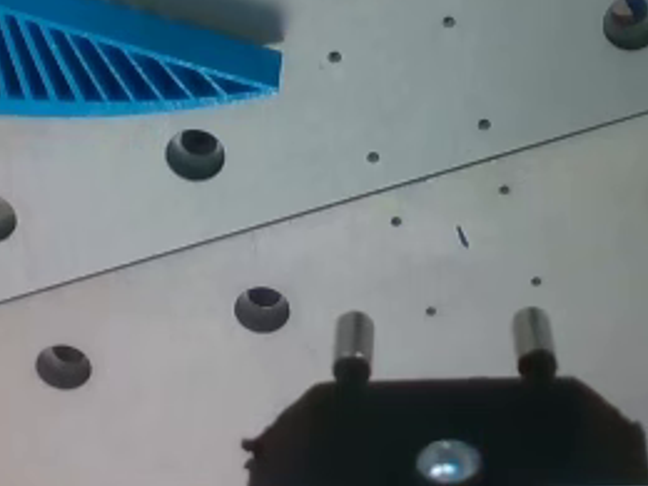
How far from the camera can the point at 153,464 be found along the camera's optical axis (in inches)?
20.90

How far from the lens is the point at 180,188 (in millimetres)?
475

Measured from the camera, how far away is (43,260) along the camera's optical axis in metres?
0.489

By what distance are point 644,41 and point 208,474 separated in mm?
213

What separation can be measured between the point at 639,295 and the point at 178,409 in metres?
0.159

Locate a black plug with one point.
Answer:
(447,439)

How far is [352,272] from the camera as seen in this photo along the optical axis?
0.489m

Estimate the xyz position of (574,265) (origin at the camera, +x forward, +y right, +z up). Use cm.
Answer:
(48.7, 8.1, -0.7)

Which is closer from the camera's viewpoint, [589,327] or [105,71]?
[105,71]

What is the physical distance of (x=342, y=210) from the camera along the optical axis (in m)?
0.477

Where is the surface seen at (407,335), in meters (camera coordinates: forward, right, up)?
(0.501, 0.028, -0.030)

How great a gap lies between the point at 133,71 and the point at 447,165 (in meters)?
0.104

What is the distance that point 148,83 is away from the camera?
16.57 inches

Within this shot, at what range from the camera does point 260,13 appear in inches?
17.45

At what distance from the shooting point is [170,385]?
513 millimetres

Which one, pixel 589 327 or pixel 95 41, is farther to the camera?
pixel 589 327
